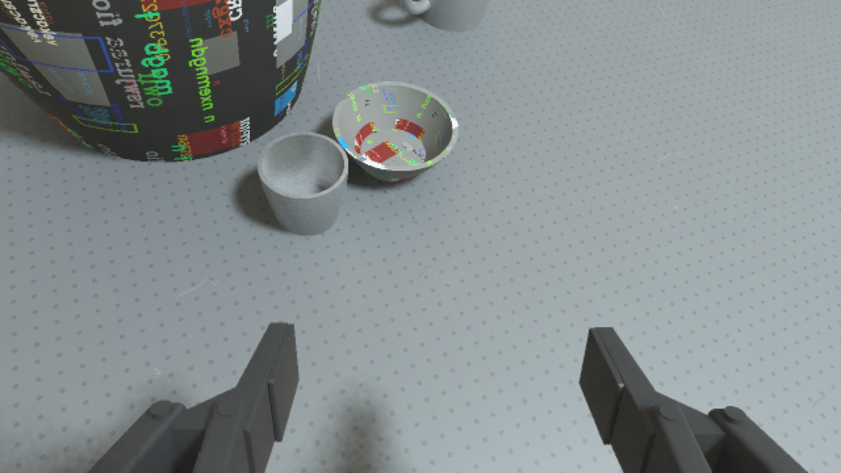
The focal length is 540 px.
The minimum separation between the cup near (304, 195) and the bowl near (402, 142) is 0.9 cm.
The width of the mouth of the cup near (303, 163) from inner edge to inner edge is 4.7 cm.
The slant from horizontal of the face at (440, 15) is 83°.
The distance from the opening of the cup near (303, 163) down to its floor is 4.0 cm.
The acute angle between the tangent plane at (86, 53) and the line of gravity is 8°.
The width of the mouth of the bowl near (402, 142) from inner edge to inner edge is 7.6 cm.
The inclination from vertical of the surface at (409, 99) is 27°.
